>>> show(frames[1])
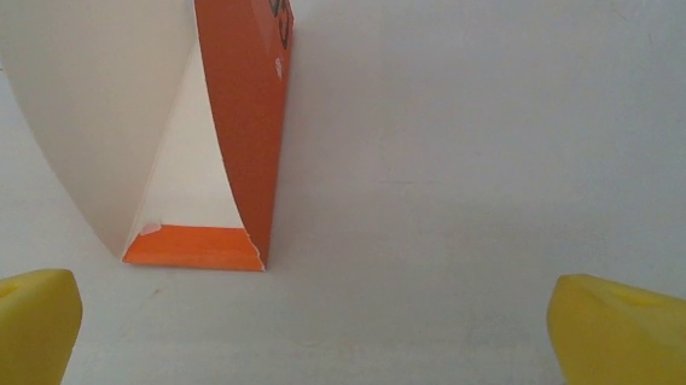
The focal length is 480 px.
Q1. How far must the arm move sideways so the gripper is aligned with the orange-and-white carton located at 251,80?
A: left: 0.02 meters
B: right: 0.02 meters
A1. A: left: 0.02 meters

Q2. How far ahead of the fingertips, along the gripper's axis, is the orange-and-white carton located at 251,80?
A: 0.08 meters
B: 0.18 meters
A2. A: 0.08 meters

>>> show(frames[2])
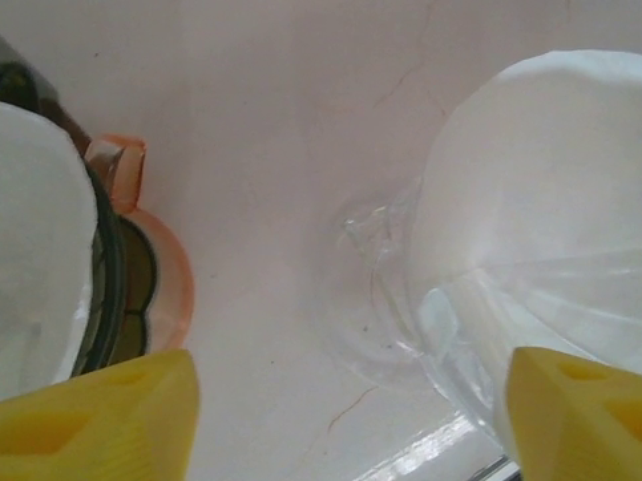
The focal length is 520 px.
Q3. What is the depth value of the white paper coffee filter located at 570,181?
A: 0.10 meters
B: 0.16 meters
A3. B: 0.16 meters

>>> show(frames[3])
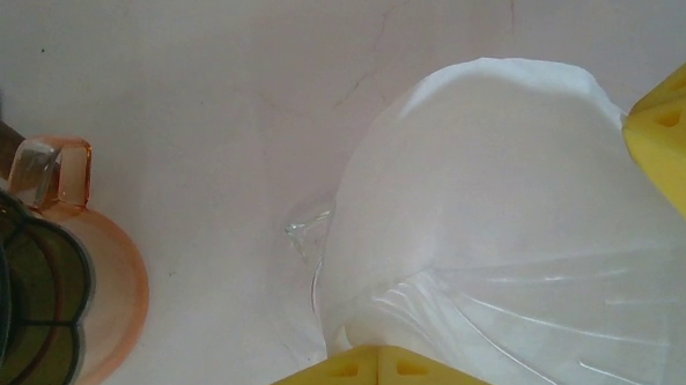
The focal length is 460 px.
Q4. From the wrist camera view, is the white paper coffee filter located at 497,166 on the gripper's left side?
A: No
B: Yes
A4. A: No

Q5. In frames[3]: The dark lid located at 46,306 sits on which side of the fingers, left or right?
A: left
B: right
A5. A: left

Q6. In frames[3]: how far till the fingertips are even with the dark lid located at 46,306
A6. 0.06 meters

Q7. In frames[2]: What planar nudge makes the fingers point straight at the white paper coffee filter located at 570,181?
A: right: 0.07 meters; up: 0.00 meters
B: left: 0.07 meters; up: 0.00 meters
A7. A: right: 0.07 meters; up: 0.00 meters

